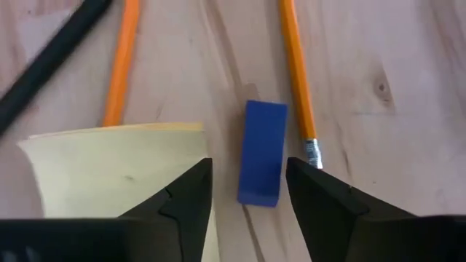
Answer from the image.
Measured along the approach axis, the fingertips are short of the dark pen near column 50, row 59 by 25mm.
Aligning the claw with the small blue block near column 263, row 152 in the tool frame takes 3mm to the right and 9mm up.
The alignment correction needed for the dark pen near column 50, row 59 in the end effector's frame is 100mm to the left and 48mm up.
The distance between the camera and the small blue block near column 263, row 152 comes out to 106mm.
